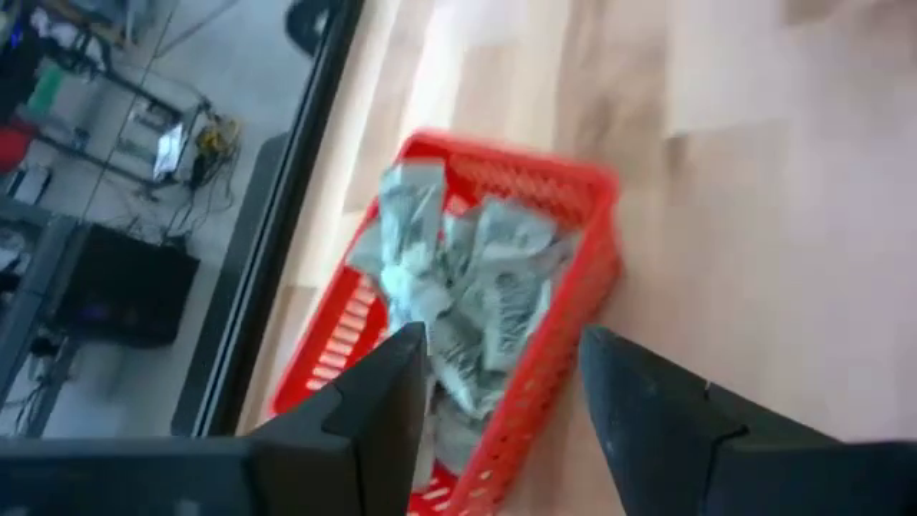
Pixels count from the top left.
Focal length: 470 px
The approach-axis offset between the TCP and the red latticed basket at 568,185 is 7.0 cm.
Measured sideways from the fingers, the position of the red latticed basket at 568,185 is 2.8 cm to the right.
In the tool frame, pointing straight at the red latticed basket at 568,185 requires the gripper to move up.
